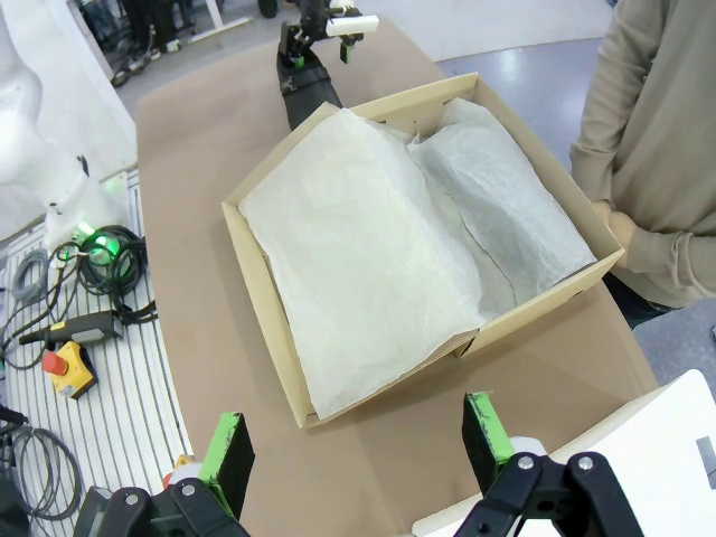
### how far away is the box at (260, 308) from the camera in this shot
Tell me briefly.
Roughly 0.482m.

### Using depth, how far is the box at (260, 308) from the shoe at (303, 94)? Tell me briefly.
Around 0.355m, point to point.

### How far is the spot at (486, 169) from me, looking through this camera? Tell me briefly.
0.465m, roughly.

### From the camera, how far is the shoe at (303, 94)? Tell me briefly.
Maybe 0.604m.

